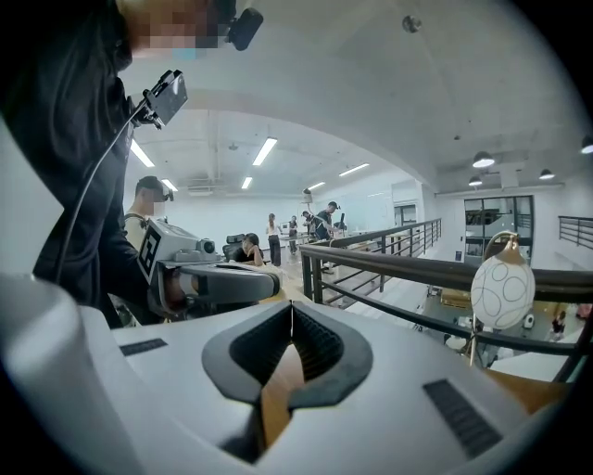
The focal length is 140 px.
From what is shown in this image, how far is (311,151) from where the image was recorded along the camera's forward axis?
4.144 metres

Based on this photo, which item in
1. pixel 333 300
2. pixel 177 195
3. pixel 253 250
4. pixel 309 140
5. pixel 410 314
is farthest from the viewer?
pixel 177 195

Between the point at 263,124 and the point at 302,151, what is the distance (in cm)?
163.4

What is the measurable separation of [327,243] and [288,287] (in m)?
0.519

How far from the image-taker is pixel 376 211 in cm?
480.3

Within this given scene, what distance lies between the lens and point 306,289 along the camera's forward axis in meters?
1.149

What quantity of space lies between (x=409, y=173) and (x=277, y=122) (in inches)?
129.71

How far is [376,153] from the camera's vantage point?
184.5 cm

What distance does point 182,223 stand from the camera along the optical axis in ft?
17.055

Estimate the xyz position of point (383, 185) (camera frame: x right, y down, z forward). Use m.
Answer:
(3.366, -1.846, 4.512)

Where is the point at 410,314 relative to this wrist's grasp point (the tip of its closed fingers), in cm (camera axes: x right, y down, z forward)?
(49.5, 28.0, 32.6)

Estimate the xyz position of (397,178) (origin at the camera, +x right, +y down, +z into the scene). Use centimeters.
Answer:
(373.6, -199.1, 407.9)

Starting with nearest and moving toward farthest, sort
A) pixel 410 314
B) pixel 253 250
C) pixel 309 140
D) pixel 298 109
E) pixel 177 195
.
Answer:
1. pixel 410 314
2. pixel 298 109
3. pixel 253 250
4. pixel 309 140
5. pixel 177 195

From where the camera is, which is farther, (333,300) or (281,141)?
(281,141)

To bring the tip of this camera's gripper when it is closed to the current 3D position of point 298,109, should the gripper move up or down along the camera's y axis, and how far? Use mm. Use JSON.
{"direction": "up", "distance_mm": 1192}

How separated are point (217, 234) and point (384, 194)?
6984 mm

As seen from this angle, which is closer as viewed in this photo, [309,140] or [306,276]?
[306,276]

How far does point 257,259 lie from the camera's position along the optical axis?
1.628 meters

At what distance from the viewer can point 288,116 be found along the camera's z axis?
111.2 cm

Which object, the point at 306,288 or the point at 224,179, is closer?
the point at 306,288

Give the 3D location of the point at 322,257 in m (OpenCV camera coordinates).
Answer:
(0.197, 0.147, 0.886)

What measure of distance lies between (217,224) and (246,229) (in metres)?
1.333

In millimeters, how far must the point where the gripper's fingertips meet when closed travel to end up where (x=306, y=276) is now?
1107

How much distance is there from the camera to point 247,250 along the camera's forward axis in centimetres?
163.9

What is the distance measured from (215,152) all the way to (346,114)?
12.422 feet

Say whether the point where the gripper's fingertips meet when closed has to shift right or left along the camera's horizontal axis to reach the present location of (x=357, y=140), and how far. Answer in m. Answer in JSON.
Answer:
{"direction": "right", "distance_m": 0.858}

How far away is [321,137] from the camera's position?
3367 millimetres
